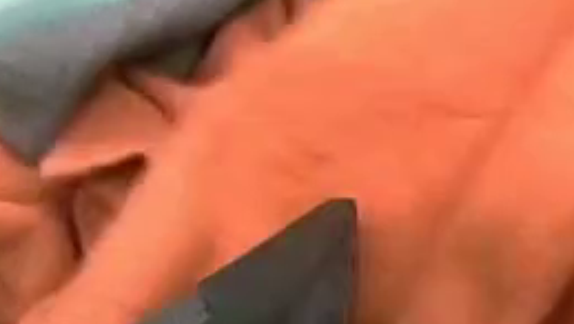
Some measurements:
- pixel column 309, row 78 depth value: 115 millimeters
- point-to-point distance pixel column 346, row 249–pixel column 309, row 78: 32 millimeters
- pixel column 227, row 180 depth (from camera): 120 millimeters
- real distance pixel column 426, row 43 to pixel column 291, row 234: 38 millimeters
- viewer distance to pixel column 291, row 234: 93 millimeters
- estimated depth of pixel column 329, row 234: 92 millimeters
